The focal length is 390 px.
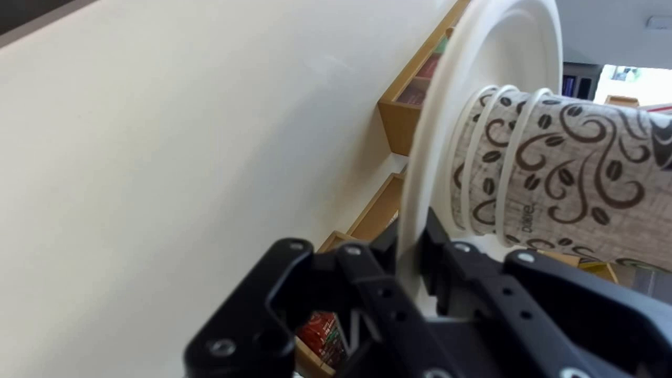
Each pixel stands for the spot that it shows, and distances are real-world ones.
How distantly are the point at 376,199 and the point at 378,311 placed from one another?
1.807 ft

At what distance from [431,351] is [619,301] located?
0.197 feet

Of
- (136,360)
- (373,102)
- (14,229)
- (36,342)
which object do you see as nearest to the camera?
(14,229)

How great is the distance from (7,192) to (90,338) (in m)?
0.143

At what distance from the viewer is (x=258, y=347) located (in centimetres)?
8.6

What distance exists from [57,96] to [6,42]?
40 millimetres

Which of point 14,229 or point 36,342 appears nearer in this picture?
point 14,229

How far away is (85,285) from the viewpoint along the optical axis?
31.0 cm

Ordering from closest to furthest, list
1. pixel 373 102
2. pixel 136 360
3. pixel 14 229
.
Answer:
pixel 14 229, pixel 136 360, pixel 373 102

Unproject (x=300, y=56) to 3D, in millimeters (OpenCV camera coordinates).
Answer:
(-43, -149, 427)

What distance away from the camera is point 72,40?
0.859 ft

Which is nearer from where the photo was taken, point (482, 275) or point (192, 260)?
point (482, 275)

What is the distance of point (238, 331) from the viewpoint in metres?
0.089

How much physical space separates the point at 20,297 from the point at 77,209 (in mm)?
72

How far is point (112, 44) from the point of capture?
11.02 inches

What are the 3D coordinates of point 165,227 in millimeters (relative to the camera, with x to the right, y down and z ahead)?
(-159, 33, 353)

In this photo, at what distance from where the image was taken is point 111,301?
0.330 metres

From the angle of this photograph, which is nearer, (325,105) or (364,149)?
(325,105)

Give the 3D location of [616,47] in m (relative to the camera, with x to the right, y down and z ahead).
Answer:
(1.631, -0.842, 2.264)

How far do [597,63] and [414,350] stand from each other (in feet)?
9.663

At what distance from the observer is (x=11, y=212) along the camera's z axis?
0.853 ft

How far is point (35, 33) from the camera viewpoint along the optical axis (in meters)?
0.246

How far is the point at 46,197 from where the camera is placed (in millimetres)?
273
